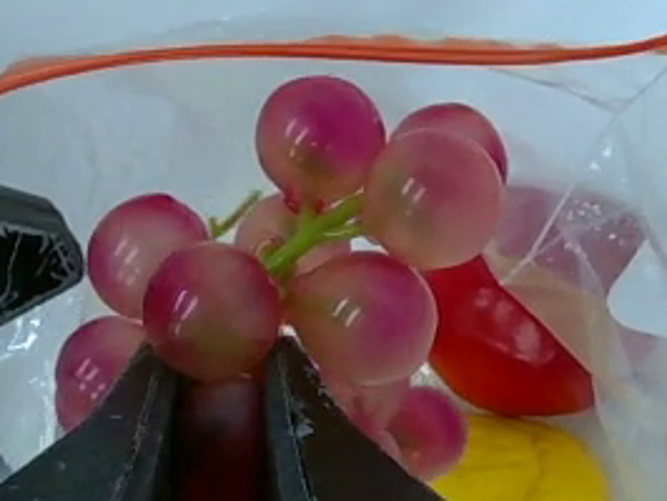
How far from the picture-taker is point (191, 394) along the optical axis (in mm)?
126

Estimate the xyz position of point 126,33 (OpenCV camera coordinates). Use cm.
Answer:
(-9.5, -9.9, 44.0)

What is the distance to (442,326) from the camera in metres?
0.308

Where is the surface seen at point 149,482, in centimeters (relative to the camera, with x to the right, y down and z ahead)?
(-1.7, 2.1, 9.0)

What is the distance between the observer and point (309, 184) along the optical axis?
0.146 metres

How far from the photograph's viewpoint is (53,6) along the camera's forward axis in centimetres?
45.5

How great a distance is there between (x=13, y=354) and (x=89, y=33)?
0.151m

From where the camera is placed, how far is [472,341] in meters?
0.305

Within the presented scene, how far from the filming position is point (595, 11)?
380mm

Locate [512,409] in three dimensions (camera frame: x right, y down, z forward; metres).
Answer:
(0.055, 0.049, 0.311)

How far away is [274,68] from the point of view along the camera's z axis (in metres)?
0.414

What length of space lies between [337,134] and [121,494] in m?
0.073

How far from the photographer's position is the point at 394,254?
0.144 m

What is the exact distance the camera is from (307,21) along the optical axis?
41.4 cm
